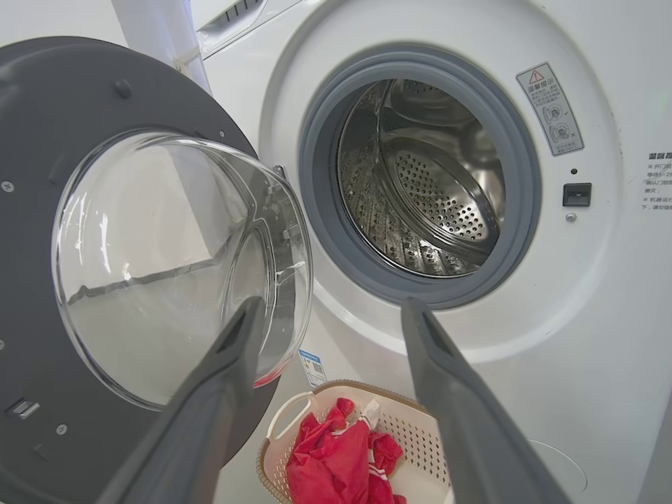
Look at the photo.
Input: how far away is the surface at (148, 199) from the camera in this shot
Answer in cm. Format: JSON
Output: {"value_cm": 27.5}
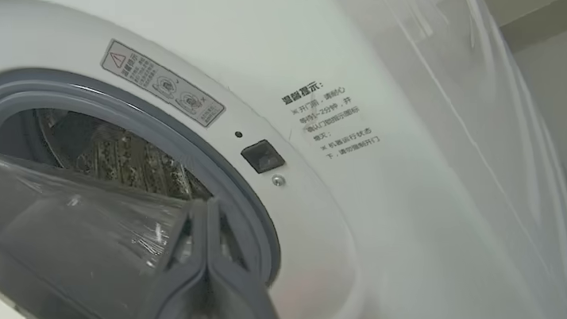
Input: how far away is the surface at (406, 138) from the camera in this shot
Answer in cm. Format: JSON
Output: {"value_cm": 19.4}
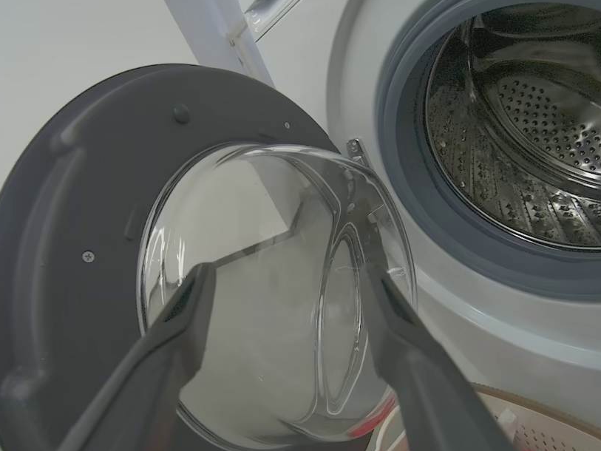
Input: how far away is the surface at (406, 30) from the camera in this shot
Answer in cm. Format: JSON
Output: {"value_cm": 34.5}
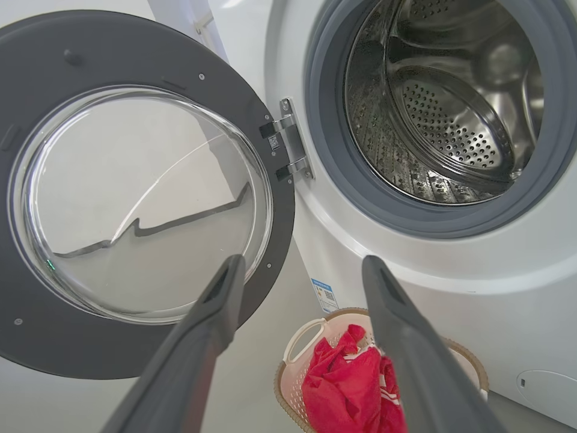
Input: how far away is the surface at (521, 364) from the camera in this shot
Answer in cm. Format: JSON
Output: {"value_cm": 36.6}
